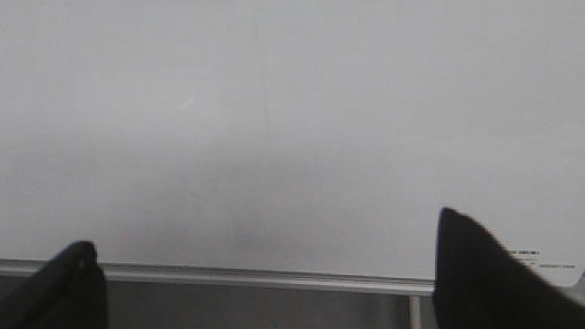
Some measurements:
**Question:** So how far away from us is the whiteboard at [214, 69] in this picture?
[A] 8.2 cm
[B] 16.3 cm
[C] 32.5 cm
[D] 64.8 cm
**Answer:** [C]

**Question:** Does the whiteboard at [214, 69] appear on the left or right relative to the tool tip?
[A] right
[B] left
**Answer:** [B]

